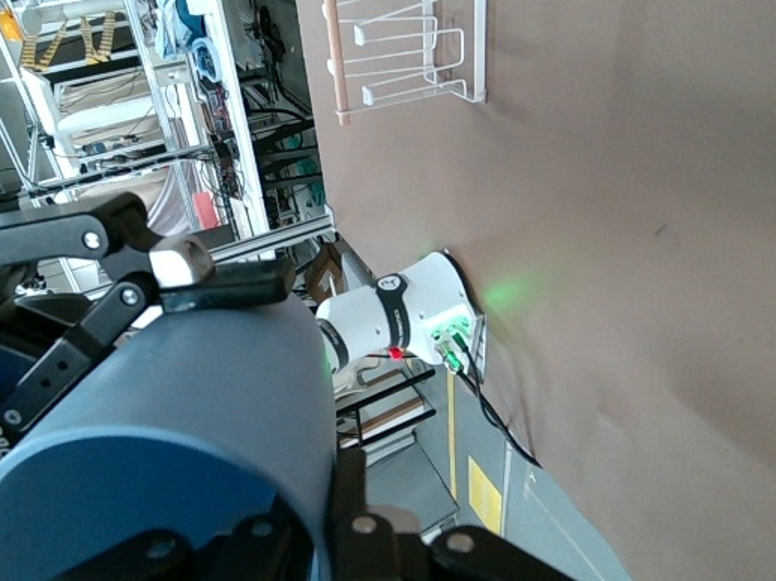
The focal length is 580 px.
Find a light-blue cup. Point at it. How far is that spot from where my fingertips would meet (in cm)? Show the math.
Where the fingertips would meet: at (325, 479), depth ≈ 16.4 cm
Light-blue cup: at (204, 422), depth ≈ 11.8 cm
Ahead = object depth - fingertip depth = 11.8 - 16.4 = -4.6 cm
Right of the fingertips ≈ -2.1 cm
Down from the fingertips ≈ -2.8 cm
Straight-line distance = sqrt(ahead^2 + right^2 + down^2) = sqrt((-4.6)^2 + (-2.1)^2 + (-2.8)^2) = 5.8 cm
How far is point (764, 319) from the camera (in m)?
0.487
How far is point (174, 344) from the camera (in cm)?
14.4
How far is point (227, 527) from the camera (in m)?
0.175
